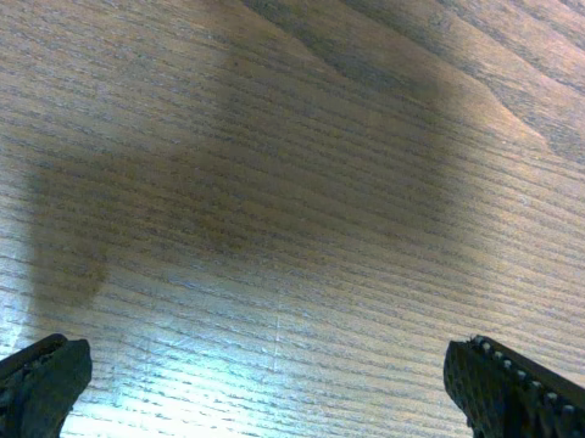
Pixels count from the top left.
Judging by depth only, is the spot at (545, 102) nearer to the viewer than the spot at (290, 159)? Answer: No
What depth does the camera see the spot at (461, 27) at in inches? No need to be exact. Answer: 5
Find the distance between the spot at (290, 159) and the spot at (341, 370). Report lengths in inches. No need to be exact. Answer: 3
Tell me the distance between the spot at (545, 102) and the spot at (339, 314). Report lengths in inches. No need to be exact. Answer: 4
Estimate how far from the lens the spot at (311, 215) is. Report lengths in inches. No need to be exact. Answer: 5
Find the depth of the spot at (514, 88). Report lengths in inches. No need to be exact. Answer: 6
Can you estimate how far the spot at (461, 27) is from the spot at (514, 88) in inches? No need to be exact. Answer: 1
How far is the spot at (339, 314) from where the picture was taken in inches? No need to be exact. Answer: 5
